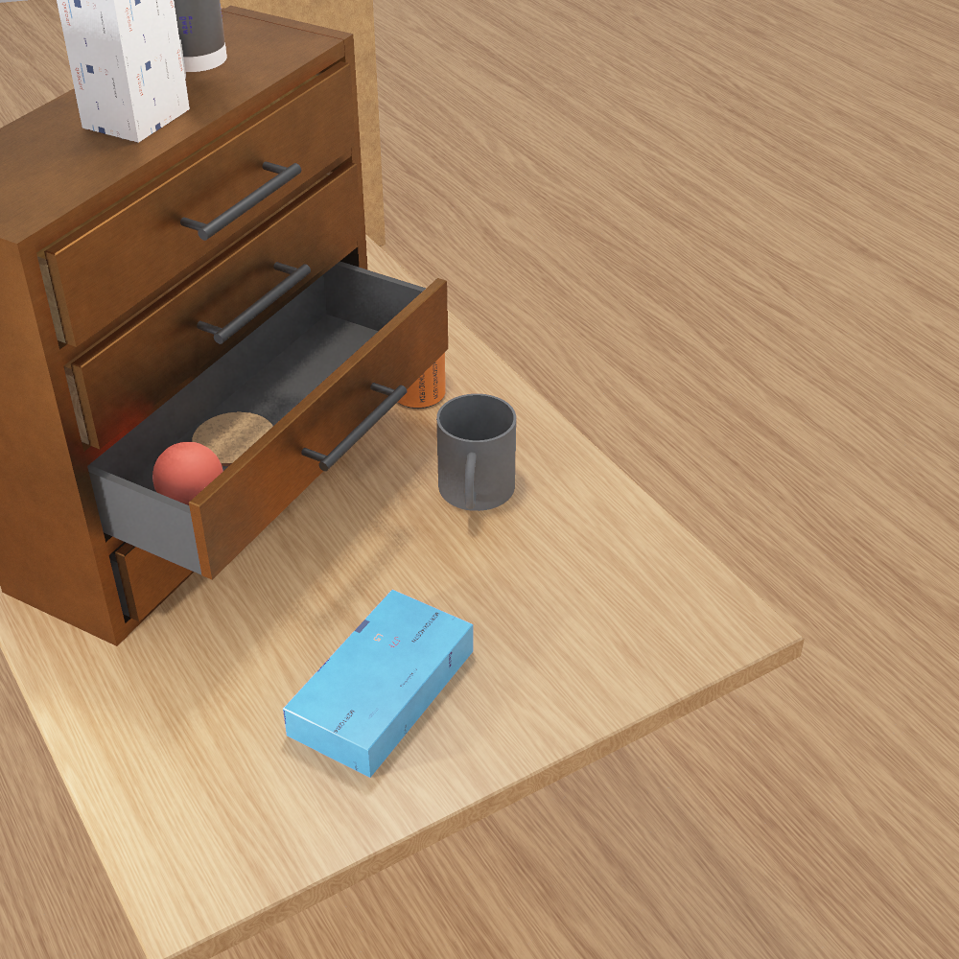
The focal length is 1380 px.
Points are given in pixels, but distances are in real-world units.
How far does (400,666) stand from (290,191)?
18.91 inches

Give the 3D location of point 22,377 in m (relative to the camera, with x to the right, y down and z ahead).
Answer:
(-0.393, -0.088, 1.186)

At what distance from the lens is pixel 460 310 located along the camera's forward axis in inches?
120.32

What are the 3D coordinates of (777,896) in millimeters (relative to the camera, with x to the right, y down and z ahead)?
(415, 580, 1921)

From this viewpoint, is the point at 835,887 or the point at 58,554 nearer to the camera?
the point at 58,554

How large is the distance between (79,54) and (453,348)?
2.281ft

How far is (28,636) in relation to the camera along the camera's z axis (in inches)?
54.69

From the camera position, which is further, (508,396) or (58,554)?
(508,396)

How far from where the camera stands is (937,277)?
315.7 centimetres

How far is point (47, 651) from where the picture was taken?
1.373 metres

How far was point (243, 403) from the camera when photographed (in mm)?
1470

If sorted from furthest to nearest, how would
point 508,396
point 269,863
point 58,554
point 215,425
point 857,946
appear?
point 857,946 > point 508,396 > point 215,425 > point 58,554 > point 269,863

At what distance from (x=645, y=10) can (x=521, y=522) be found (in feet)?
10.767

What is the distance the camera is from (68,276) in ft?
3.703

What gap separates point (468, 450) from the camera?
4.854ft

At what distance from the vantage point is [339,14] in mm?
2868

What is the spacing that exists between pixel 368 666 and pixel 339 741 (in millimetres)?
86
